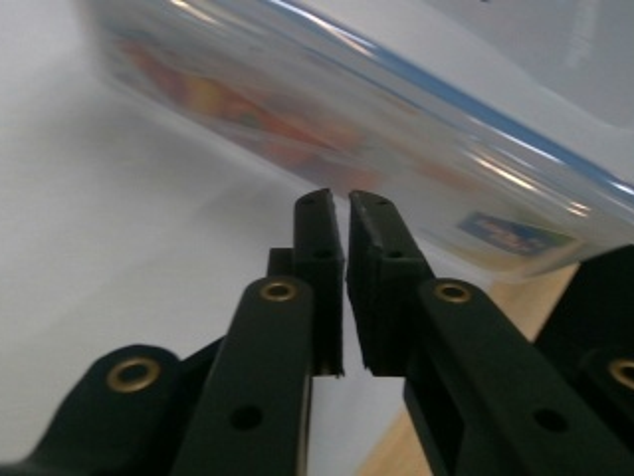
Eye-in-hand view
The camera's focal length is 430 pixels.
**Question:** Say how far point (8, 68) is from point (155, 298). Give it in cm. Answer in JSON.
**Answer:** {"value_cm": 9.8}

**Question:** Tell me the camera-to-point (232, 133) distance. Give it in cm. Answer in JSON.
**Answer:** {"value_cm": 15.0}

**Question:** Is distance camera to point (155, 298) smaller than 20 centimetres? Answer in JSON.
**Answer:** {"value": true}

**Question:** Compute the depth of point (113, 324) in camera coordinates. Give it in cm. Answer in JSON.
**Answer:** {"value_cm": 12.0}

